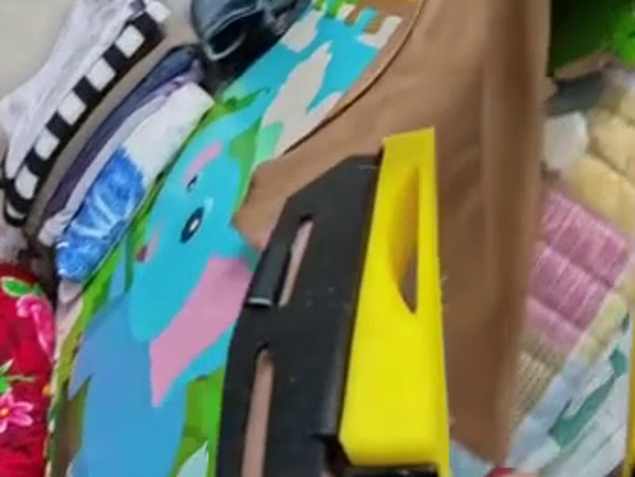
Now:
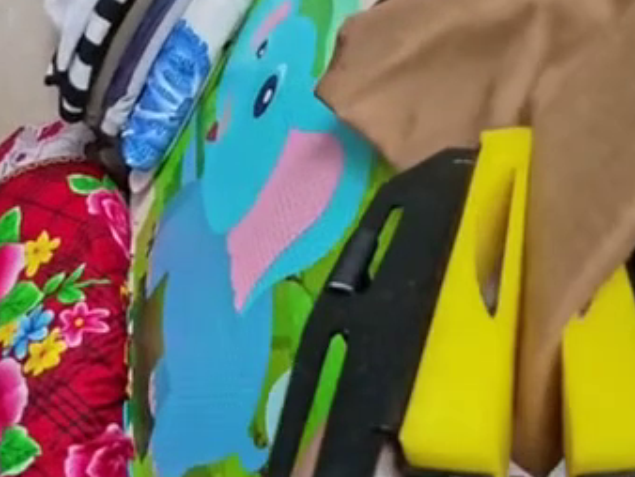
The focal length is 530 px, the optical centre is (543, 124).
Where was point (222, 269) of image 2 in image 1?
[143, 372]
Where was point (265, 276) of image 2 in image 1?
[181, 377]
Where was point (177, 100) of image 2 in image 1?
[111, 221]
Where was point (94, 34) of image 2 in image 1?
[43, 149]
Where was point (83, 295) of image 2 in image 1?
[9, 388]
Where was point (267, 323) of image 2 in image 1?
[180, 416]
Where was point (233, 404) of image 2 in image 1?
out of view
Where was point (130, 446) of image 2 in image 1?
out of view
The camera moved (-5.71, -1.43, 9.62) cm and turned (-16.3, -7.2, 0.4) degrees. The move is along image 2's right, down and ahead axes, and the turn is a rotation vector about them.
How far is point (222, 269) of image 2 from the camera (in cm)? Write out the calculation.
Match in image 1: (143, 372)
Lens distortion: too large to triangulate
Depth by eye ~ 47.4 cm
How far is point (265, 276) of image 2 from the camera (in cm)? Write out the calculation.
Match in image 1: (181, 377)
Lens distortion: too large to triangulate
Depth by eye ~ 41.5 cm
